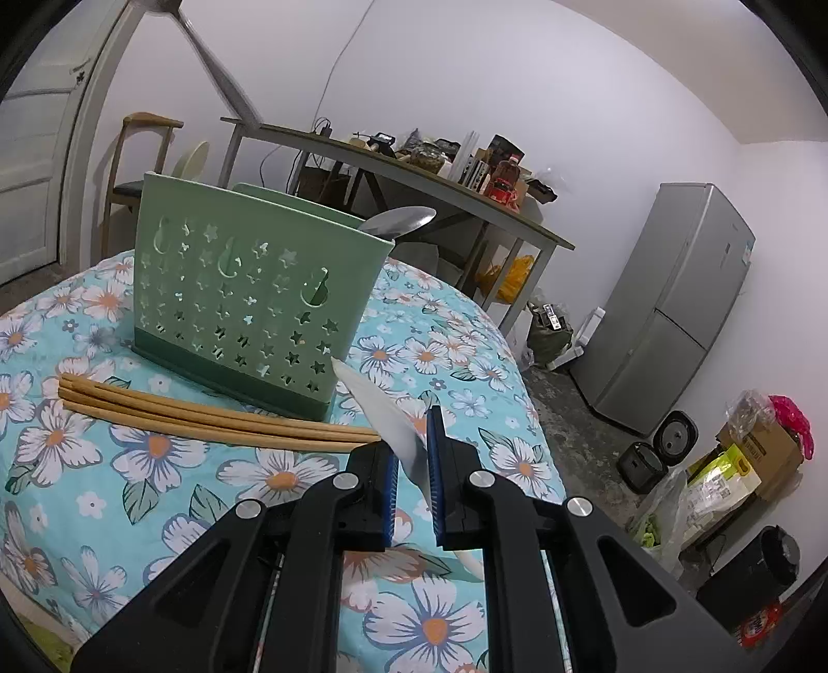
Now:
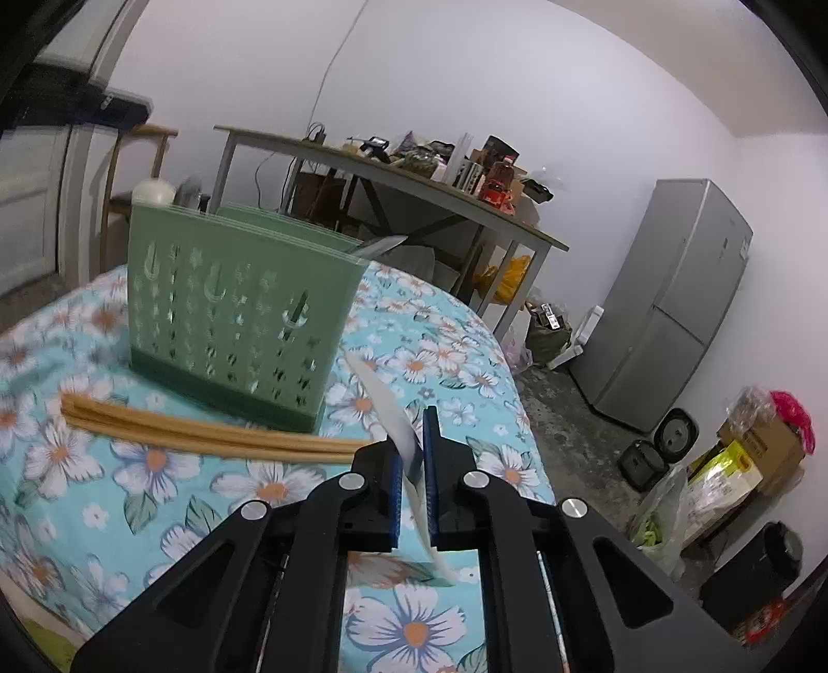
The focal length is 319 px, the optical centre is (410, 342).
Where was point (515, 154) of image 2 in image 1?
[521, 154]
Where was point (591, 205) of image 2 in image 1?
[594, 207]
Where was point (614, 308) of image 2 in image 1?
[615, 310]
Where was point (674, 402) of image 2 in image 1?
[673, 405]
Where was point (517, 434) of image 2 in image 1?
[528, 427]
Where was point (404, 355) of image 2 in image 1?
[415, 346]
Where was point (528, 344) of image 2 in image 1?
[529, 344]
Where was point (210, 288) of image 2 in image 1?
[223, 266]
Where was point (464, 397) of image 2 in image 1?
[476, 389]
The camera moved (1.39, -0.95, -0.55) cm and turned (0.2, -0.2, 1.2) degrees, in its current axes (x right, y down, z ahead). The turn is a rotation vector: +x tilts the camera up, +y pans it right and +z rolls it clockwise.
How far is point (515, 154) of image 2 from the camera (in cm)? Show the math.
Same point in image 1: (521, 154)
Lens distortion: too large to triangulate
Depth by eye ≈ 151.0 cm
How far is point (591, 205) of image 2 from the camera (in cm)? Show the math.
Same point in image 1: (594, 207)
Lens distortion: too large to triangulate
Depth by eye ≈ 181.9 cm
